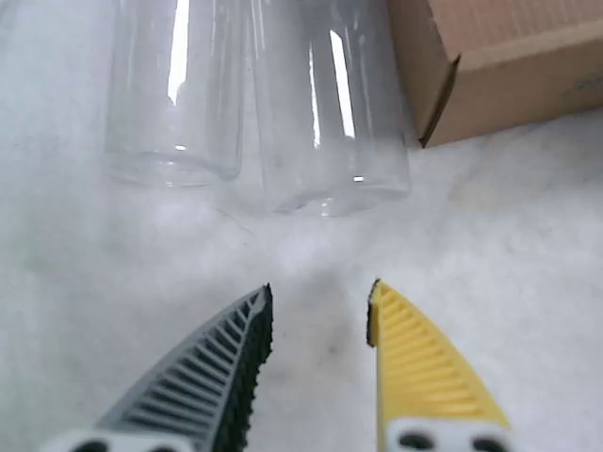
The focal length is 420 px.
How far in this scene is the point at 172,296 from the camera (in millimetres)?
196

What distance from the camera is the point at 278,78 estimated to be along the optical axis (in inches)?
7.01

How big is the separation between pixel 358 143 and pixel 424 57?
0.039 metres

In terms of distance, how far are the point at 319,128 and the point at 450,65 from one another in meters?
0.054

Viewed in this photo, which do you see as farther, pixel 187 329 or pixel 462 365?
pixel 187 329

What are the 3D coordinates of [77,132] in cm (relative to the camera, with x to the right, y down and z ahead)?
(-11.2, -4.9, 21.3)

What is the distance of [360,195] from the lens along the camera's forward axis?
0.180 metres

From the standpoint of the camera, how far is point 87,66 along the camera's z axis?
8.55 inches

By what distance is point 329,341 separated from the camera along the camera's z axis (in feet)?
0.609

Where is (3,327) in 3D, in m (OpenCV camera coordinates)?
(-0.140, 0.045, 0.199)

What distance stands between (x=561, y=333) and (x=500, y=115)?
0.301 ft

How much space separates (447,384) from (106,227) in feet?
0.567

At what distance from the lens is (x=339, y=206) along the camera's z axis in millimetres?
188

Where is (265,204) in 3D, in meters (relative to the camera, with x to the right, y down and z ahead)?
(-0.017, -0.012, 0.197)

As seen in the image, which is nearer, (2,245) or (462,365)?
(462,365)

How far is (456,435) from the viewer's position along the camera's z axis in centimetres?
7.4

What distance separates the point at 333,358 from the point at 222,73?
133 mm

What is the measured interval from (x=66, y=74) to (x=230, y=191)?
10.8 cm

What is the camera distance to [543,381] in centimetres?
17.1

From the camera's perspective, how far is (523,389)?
172mm
